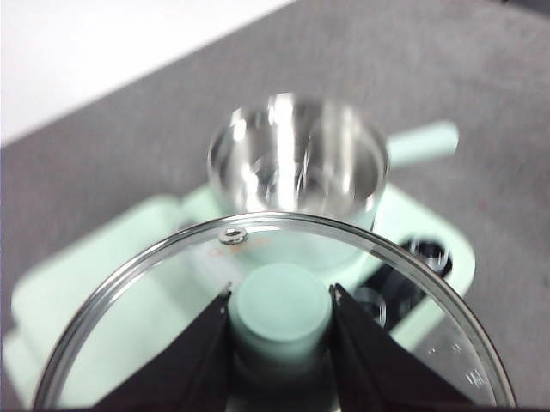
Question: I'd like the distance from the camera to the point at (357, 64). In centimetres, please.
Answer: 64.5

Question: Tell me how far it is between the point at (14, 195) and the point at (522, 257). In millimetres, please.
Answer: 618

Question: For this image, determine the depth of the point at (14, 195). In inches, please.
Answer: 20.0

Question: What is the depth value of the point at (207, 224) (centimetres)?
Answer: 19.0

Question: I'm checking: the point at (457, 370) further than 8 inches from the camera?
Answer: No

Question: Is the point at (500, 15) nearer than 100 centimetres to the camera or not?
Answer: Yes

